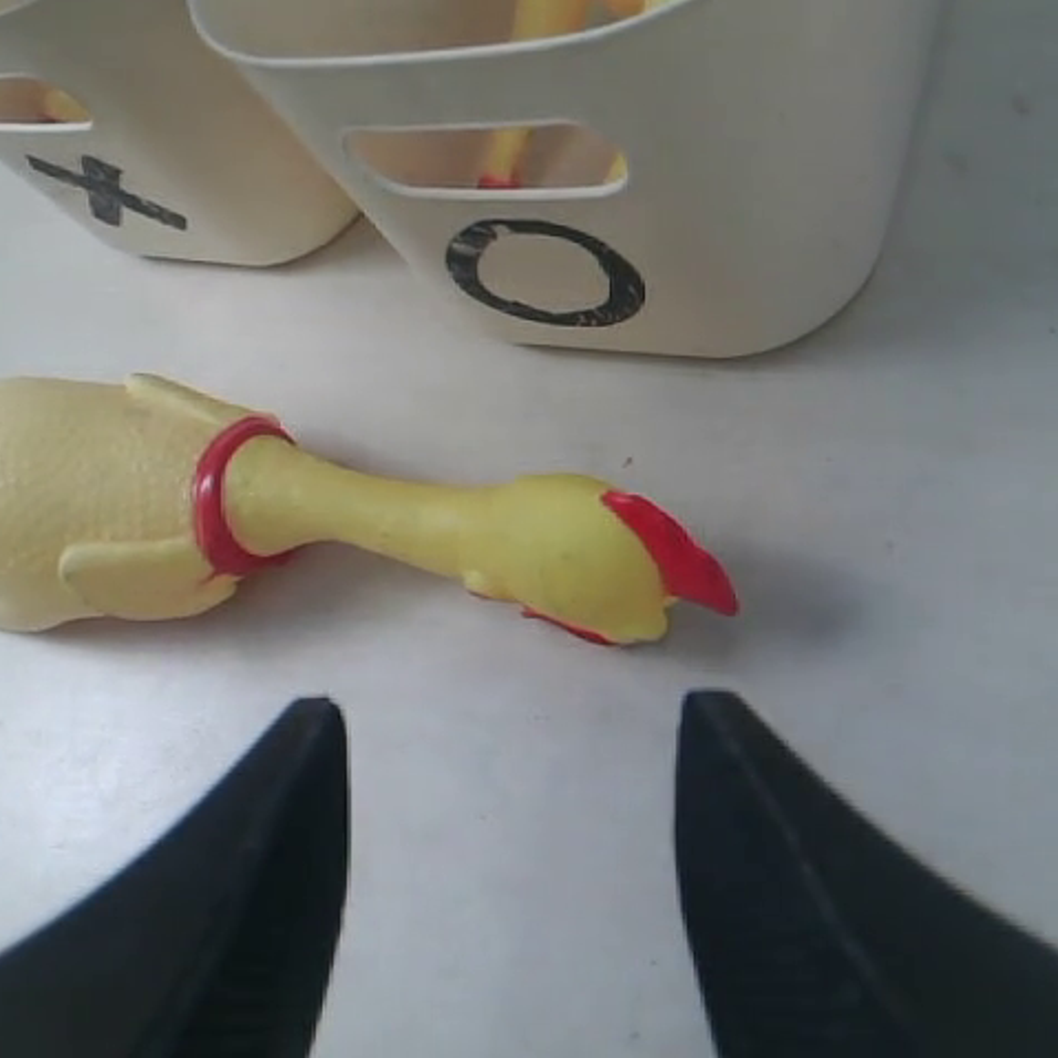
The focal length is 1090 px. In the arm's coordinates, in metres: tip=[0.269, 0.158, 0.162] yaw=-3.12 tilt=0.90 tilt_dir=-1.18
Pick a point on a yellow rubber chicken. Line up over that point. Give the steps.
Yellow rubber chicken: pixel (80, 500)
Spot straight below the gripper: (794, 915)
Error right in the image ≈ -0.199 m
Error up in the image ≈ 0.122 m
Image right, in the arm's axes = (cos(yaw), sin(yaw)) = (cos(-3.12), sin(-3.12)) = (-1.000, -0.022)
Image up, in the arm's axes = (-sin(yaw), cos(yaw)) = (0.022, -1.000)
Move = error right × image right + error up × image up = -0.199 × (-1.000, -0.022) + 0.122 × (0.022, -1.000) = (0.202, -0.118) m
New position = tip + move = (0.269, 0.158) + (0.202, -0.118) = (0.471, 0.040) m
Length of the move = √(0.202² + (-0.118)²) = 0.234 m
Already lined up (within 0.02 m)? 0.234 ≥ 0.02, so no
